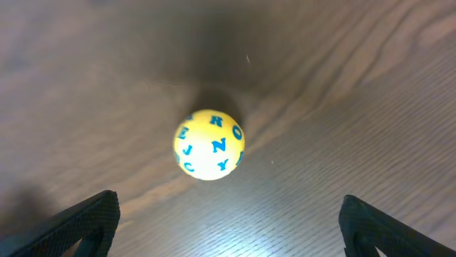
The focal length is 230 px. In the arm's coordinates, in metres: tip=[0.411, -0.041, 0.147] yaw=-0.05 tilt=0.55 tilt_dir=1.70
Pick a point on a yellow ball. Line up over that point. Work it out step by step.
Yellow ball: at (209, 141)
Where the gripper would land: (242, 175)
Error right in the picture ≈ -0.024 m
Error up in the picture ≈ 0.034 m
Picture right, in the arm's axes = (cos(yaw), sin(yaw)) = (cos(-0.05), sin(-0.05)) = (0.999, -0.050)
Picture up, in the arm's axes = (-sin(yaw), cos(yaw)) = (0.050, 0.999)
Move = error right × picture right + error up × picture up = -0.024 × (0.999, -0.050) + 0.034 × (0.050, 0.999) = (-0.022, 0.035) m
Target = tip + move = (0.411, -0.041) + (-0.022, 0.035) = (0.389, -0.006) m
Distance to move = √((-0.022)² + 0.035²) = 0.041 m
Lined up already (within 0.02 m)? 0.041 ≥ 0.02, so no
